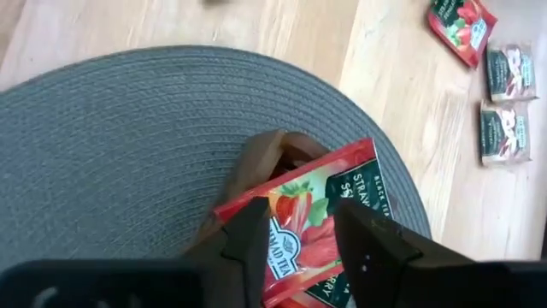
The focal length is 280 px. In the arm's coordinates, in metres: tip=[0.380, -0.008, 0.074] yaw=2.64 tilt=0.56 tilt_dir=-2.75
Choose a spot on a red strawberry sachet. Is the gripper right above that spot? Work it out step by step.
Red strawberry sachet: at (312, 218)
Spot straight below the gripper: (287, 200)
Error right in the picture ~ 0.012 m
Error up in the picture ~ -0.009 m
Picture right, in the arm's axes = (cos(yaw), sin(yaw)) = (cos(2.64), sin(2.64)) = (-0.877, 0.481)
Picture up, in the arm's axes = (-sin(yaw), cos(yaw)) = (-0.481, -0.877)
Move = error right * picture right + error up * picture up = 0.012 * (-0.877, 0.481) + (-0.009) * (-0.481, -0.877) = (-0.006, 0.014) m
Target = tip + move = (0.380, -0.008) + (-0.006, 0.014) = (0.374, 0.006) m
Length of the move = sqrt((-0.006)**2 + 0.014**2) = 0.015 m
Lined up (within 0.02 m)? 0.015 < 0.02, so yes
